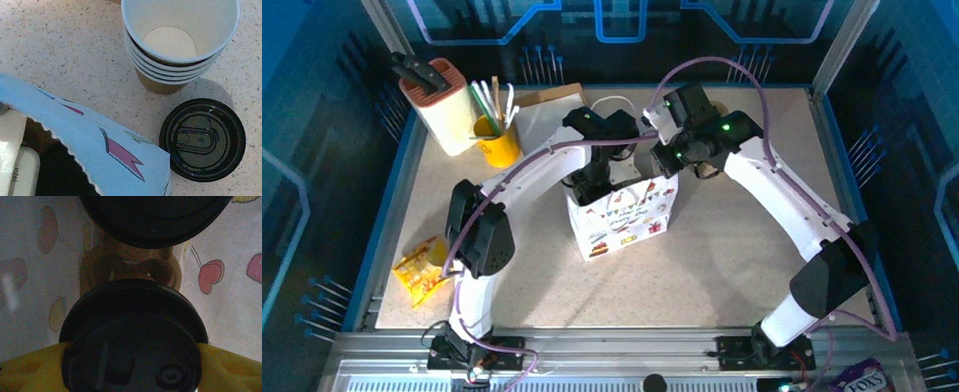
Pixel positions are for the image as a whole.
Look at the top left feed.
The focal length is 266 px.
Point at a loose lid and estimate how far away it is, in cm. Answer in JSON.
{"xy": [202, 140], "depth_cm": 29.7}
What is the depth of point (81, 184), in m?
0.203
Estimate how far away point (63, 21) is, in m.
0.341
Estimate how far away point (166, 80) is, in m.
0.229
